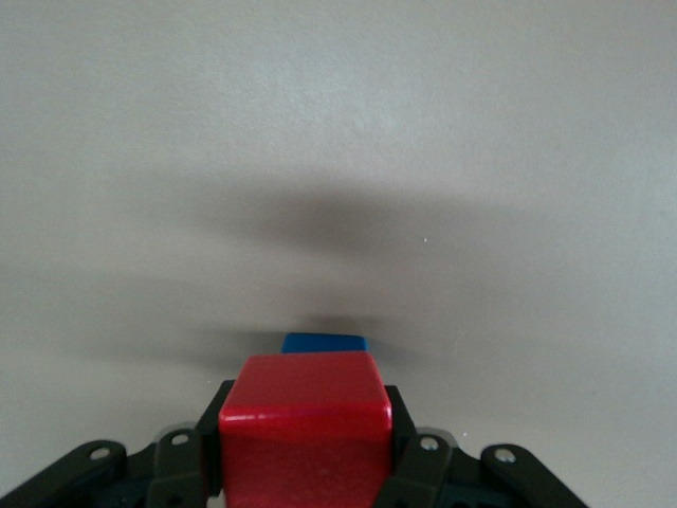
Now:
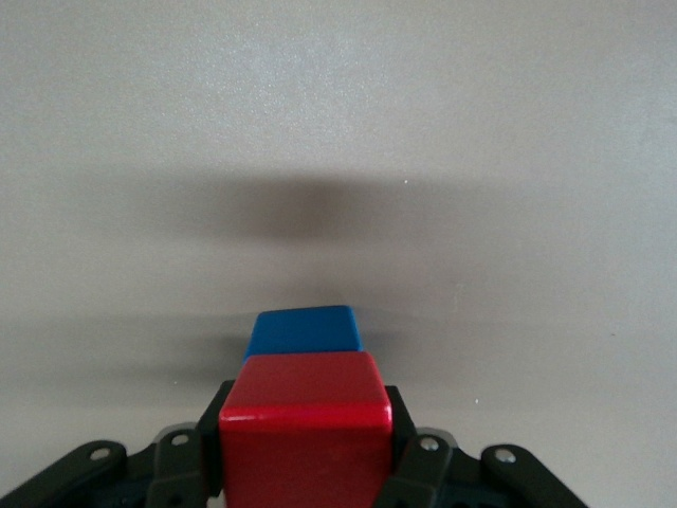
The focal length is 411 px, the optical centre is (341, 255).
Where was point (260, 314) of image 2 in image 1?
[288, 335]
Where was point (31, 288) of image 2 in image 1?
[104, 288]
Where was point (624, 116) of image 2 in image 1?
[620, 206]
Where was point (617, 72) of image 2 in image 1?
[617, 169]
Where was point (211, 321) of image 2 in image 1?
[245, 334]
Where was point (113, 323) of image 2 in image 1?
[165, 326]
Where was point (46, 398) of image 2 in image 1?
[100, 380]
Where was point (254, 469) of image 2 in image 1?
moved
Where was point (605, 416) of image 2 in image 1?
[581, 464]
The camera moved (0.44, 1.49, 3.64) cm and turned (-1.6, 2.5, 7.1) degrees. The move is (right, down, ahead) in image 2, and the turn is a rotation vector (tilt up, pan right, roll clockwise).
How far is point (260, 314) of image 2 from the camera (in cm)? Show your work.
Same point in image 1: (288, 335)
Lens distortion: small
Without the rotation = (288, 335) rotated by (1.6, -2.5, -7.1) degrees = (280, 331)
Shift in x = 280 - 260 = 20 px
Pixels from centre = 280 - 341 = -61 px
Depth = (focal length * move right - pixels from centre * move ahead) / shift = (411 * 0.44 - (-61) * 3.64) / 20 = (180.84 - (-222.04)) / 20 = 402.88 / 20 = 20.1 cm
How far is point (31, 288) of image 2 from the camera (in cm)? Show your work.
Same point in image 1: (104, 288)
Lens distortion: small
Without the rotation = (104, 288) rotated by (1.6, -2.5, -7.1) degrees = (86, 308)
Shift in x = 86 - 31 = 55 px
Pixels from centre = 86 - 341 = -255 px
Depth = (focal length * move right - pixels from centre * move ahead) / shift = (411 * 0.44 - (-255) * 3.64) / 55 = (180.84 - (-928.2)) / 55 = 1109.04 / 55 = 20.2 cm
